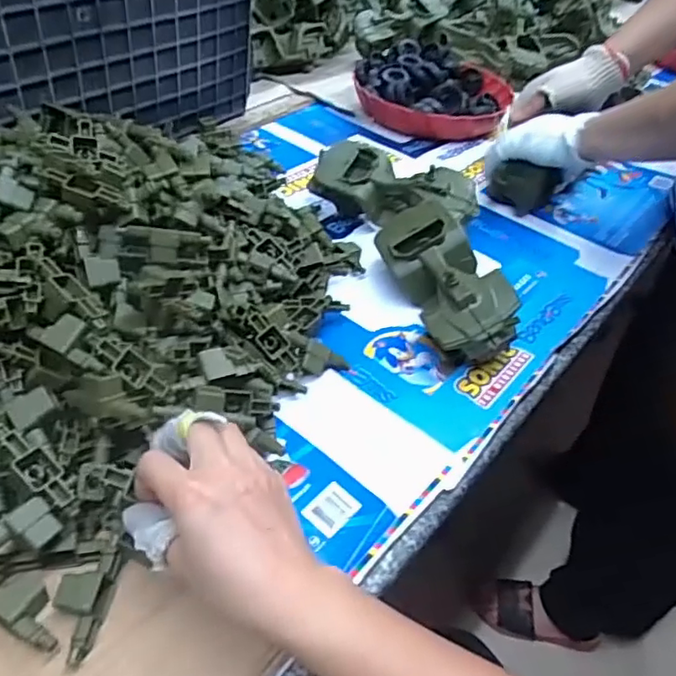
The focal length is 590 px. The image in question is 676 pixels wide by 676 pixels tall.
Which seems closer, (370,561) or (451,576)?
(370,561)

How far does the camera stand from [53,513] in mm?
337

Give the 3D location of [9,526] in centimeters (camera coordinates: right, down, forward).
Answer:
(-18.0, 10.3, 32.1)

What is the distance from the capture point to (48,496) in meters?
0.34

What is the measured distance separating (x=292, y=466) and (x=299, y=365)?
0.08m

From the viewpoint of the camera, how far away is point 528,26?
3.405ft

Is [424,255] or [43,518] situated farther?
[424,255]

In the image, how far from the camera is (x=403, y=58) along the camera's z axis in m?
0.91

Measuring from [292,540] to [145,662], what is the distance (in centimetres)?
10.8

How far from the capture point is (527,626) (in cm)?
106.7

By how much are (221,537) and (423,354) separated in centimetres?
28.5

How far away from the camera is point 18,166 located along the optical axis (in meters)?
0.42

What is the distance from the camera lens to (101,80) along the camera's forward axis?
0.61 meters

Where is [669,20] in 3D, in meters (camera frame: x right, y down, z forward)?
(0.387, -0.371, 0.684)

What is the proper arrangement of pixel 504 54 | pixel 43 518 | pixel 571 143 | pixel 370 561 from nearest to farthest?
1. pixel 43 518
2. pixel 370 561
3. pixel 571 143
4. pixel 504 54

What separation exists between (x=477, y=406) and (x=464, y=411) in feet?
0.04

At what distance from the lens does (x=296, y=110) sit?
874 millimetres

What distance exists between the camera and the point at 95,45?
58.4 cm

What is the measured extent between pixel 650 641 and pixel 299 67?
1129 millimetres

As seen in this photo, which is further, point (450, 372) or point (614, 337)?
point (614, 337)

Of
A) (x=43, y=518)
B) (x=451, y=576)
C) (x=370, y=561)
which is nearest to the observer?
(x=43, y=518)

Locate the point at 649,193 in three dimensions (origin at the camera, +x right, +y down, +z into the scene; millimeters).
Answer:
(425, -197, 799)

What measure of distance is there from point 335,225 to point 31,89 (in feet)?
1.07
